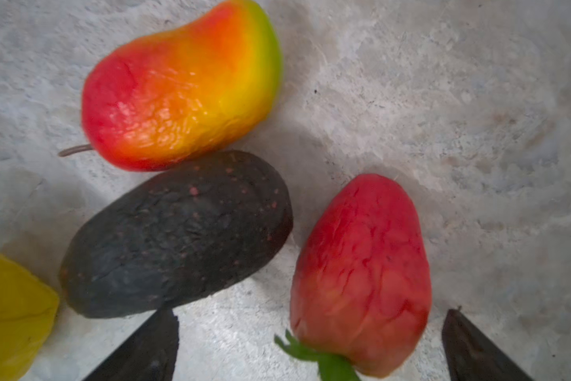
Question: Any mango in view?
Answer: yes

